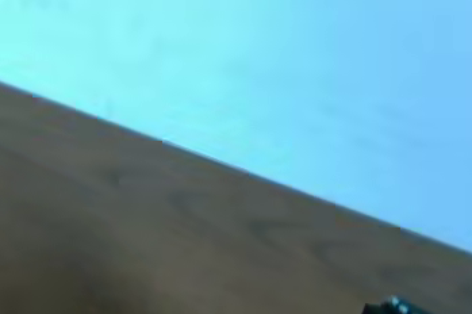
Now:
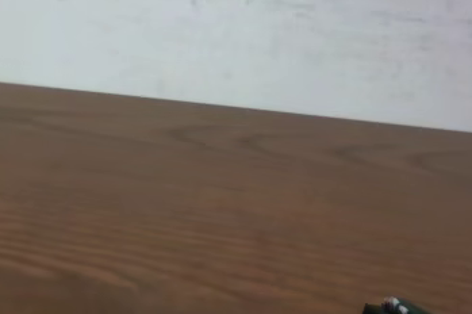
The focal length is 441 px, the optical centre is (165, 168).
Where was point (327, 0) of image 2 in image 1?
[285, 83]
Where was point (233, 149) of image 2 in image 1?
[159, 207]
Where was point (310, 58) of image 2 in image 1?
[256, 126]
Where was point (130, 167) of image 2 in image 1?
[56, 215]
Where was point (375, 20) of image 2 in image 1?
[323, 112]
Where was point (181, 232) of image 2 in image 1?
[84, 307]
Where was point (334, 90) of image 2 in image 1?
[271, 157]
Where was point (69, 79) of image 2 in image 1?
[21, 80]
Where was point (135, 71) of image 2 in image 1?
[89, 91]
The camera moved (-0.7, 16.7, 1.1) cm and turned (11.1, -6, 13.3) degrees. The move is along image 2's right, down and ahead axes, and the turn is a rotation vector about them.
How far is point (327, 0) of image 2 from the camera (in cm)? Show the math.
In image 1: (285, 83)
Lens distortion: small
Without the rotation = (285, 83) rotated by (-11.1, 6, -13.3) degrees = (319, 137)
Shift in y = 137 - 0 = 137 px
Pixels from centre = 137 - 168 = -31 px
Depth = (focal length * move down - pixels from centre * move ahead) / shift = (441 * 16.7 - (-31) * 1.1) / 137 = (7364.7 - (-34.1)) / 137 = 7398.8 / 137 = 54.0 cm
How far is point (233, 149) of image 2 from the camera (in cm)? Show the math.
In image 1: (159, 207)
Lens distortion: small
Without the rotation = (159, 207) rotated by (-11.1, 6, -13.3) degrees = (225, 290)
Shift in y = 290 - 149 = 141 px
Pixels from centre = 290 - 168 = 122 px
Depth = (focal length * move down - pixels from centre * move ahead) / shift = (441 * 16.7 - 122 * 1.1) / 141 = (7364.7 - 134.2) / 141 = 7230.5 / 141 = 51.3 cm
